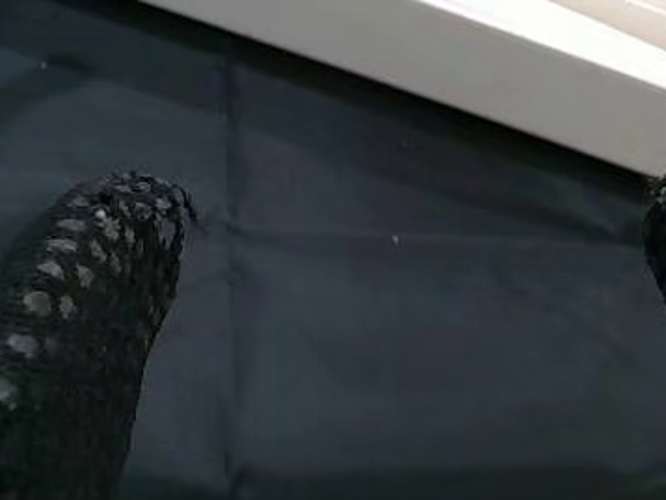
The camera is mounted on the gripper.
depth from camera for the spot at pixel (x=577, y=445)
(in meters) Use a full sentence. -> The range from the camera to the spot at pixel (x=577, y=445) is 0.180m.
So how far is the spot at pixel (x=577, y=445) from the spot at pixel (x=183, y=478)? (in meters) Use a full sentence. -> A straight line from the spot at pixel (x=577, y=445) to the spot at pixel (x=183, y=478) would be 0.090m long.
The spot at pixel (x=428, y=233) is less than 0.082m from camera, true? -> Nope
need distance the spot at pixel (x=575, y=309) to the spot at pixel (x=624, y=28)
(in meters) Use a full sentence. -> The direct distance between the spot at pixel (x=575, y=309) and the spot at pixel (x=624, y=28) works out to 0.098m.
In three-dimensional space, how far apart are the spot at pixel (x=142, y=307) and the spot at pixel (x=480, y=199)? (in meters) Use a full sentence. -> The 3D distance between the spot at pixel (x=142, y=307) and the spot at pixel (x=480, y=199) comes to 0.147m.
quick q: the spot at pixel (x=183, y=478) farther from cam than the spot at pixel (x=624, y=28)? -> Nope
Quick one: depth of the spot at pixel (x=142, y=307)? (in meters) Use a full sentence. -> The spot at pixel (x=142, y=307) sits 0.086m from the camera.
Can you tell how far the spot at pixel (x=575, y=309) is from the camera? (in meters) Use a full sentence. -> The spot at pixel (x=575, y=309) has a depth from the camera of 0.201m.
